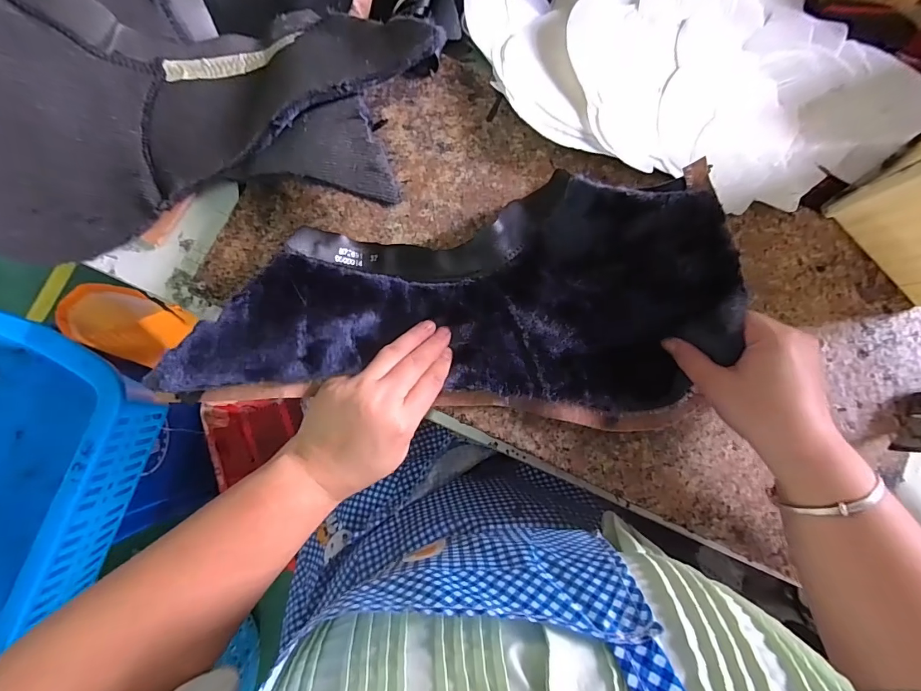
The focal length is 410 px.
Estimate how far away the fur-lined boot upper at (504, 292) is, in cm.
30.0
